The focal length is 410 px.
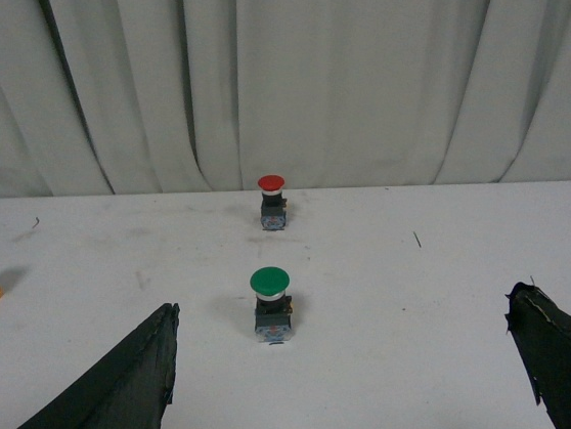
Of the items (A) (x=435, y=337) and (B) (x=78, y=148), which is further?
(B) (x=78, y=148)

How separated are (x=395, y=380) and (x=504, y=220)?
35.0 centimetres

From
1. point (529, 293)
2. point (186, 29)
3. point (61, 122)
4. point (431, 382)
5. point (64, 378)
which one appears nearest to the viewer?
point (529, 293)

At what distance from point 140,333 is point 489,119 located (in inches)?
25.56

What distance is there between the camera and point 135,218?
649 millimetres

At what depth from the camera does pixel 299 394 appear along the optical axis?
1.218 ft

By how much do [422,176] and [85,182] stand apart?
577 mm

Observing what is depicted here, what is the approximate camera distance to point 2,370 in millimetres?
413

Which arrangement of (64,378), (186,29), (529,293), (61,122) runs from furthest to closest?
(61,122) > (186,29) > (64,378) > (529,293)

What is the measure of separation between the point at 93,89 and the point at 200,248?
282 mm

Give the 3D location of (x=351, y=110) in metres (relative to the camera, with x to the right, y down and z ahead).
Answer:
(0.100, -0.157, 0.612)

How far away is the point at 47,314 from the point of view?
0.477 m

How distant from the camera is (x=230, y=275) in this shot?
20.54 inches

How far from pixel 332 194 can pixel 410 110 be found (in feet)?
0.603

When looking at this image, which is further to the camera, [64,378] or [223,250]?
[223,250]

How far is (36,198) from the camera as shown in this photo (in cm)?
72.5

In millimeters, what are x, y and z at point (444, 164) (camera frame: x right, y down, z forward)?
(265, -83, 670)

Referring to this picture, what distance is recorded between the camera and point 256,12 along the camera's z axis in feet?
1.746

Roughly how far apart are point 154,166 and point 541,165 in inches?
25.49

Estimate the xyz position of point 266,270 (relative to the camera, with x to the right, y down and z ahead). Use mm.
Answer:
(-18, 56, 404)

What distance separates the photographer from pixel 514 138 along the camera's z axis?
63.5 centimetres

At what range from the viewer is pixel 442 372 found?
38.4cm

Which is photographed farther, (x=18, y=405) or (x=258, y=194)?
(x=258, y=194)
